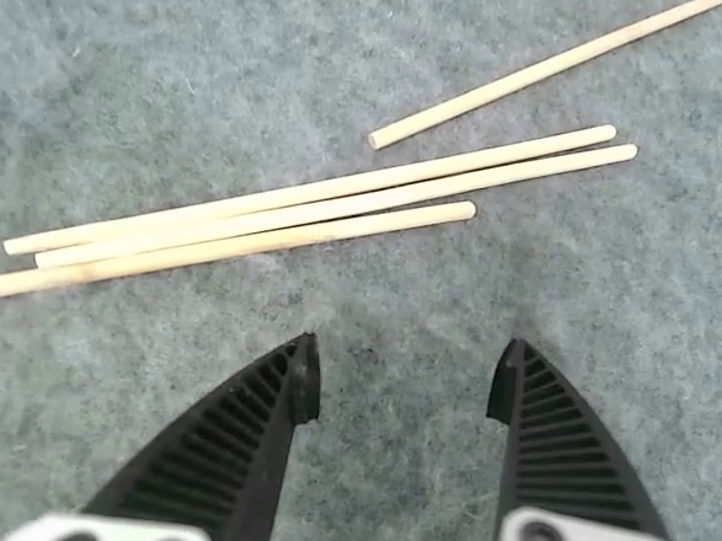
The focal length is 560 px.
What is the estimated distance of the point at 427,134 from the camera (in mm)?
180

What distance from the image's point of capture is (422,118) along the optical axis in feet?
0.587

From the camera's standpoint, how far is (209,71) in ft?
0.544

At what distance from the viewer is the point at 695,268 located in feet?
0.645

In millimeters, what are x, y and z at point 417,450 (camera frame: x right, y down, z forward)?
(16, 52, 162)

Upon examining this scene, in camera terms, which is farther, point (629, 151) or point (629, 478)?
point (629, 151)

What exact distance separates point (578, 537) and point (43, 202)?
0.148m

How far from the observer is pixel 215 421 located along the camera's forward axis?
102 millimetres

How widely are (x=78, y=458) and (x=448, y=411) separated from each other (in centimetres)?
10.1

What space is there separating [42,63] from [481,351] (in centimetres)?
15.3

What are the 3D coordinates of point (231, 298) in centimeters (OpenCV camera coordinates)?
(-3.6, 0.8, 15.6)

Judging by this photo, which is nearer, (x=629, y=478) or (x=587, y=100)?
(x=629, y=478)

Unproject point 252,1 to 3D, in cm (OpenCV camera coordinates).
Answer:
(-3.4, -8.4, 17.3)

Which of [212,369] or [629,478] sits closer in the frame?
[629,478]

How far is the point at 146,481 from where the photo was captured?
0.281 ft

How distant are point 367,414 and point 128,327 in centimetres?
7.0

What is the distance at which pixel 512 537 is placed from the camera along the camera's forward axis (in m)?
0.075

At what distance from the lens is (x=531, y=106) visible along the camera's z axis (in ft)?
0.630

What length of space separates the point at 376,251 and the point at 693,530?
0.132 meters

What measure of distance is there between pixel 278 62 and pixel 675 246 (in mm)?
147

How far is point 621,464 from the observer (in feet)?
0.300
